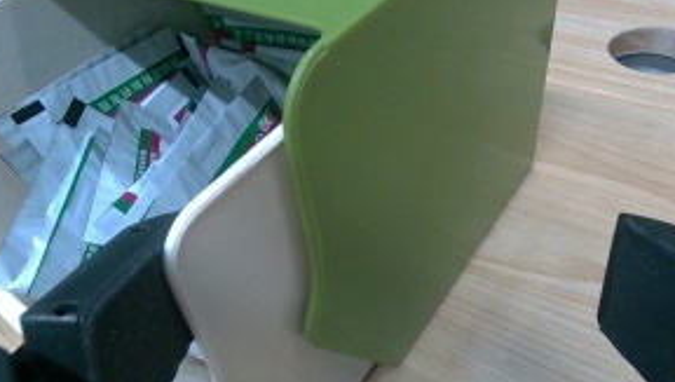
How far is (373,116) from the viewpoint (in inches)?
4.29

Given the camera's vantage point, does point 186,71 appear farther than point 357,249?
Yes

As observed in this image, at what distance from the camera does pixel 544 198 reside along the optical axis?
0.225 metres

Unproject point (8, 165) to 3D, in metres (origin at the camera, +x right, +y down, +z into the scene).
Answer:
(-0.113, -0.009, 0.177)

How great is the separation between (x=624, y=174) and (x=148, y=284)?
0.221 metres

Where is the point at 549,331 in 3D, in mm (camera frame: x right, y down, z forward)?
(77, 51, 180)

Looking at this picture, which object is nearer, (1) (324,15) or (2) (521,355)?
(1) (324,15)

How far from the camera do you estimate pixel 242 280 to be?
0.090 meters

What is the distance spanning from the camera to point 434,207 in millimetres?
155

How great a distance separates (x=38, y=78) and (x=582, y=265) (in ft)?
0.693

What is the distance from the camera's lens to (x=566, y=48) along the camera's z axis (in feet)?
1.004

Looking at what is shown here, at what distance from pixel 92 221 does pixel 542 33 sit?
167 mm

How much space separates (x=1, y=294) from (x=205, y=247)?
0.121m

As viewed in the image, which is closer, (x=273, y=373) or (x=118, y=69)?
(x=273, y=373)

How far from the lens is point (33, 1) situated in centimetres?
17.0

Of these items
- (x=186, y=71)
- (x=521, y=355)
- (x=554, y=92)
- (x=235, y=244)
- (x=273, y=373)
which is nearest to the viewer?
(x=235, y=244)

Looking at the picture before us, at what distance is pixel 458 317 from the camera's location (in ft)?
0.623

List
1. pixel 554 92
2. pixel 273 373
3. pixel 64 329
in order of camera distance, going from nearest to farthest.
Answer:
pixel 64 329 → pixel 273 373 → pixel 554 92

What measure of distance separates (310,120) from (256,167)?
1.4 cm

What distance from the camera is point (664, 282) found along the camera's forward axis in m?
0.079

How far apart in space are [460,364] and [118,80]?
16.1 cm

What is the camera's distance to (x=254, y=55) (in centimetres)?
19.8

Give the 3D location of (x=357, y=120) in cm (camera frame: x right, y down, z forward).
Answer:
(0.4, -1.4, 10.4)
